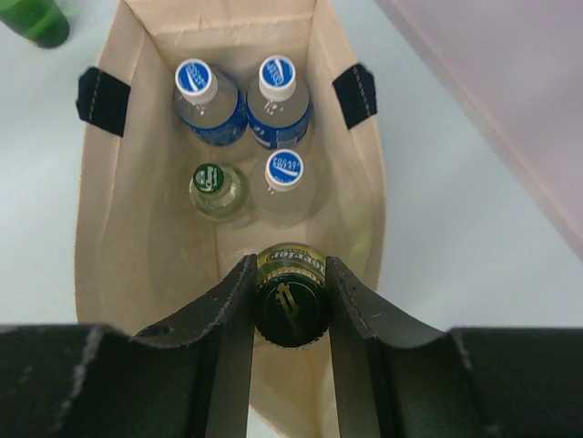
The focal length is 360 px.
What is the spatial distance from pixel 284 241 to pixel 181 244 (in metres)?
0.136

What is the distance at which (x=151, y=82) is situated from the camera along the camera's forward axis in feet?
0.899

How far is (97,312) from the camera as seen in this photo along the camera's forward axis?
0.225 metres

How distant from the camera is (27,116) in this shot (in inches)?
19.09

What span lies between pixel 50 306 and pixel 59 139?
224mm

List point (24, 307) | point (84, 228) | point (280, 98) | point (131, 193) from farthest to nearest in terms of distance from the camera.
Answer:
point (24, 307) > point (280, 98) > point (131, 193) > point (84, 228)

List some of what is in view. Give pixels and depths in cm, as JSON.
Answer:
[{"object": "green-capped bottle", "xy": [211, 182], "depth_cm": 31.3}]

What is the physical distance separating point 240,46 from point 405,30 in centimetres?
33.4

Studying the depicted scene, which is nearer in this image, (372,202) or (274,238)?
(372,202)

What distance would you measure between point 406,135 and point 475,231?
16.2 centimetres

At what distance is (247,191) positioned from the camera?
1.203ft

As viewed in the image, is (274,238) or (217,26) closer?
(217,26)

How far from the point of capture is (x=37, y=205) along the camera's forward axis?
472 millimetres

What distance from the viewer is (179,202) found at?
1.258 feet

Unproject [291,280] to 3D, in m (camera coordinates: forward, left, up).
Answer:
(0.128, 0.002, -0.021)

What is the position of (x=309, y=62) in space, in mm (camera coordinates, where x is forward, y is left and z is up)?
(291, -11, 130)

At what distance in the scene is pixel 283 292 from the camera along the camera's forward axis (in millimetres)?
127

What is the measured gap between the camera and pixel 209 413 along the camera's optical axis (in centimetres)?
6.7
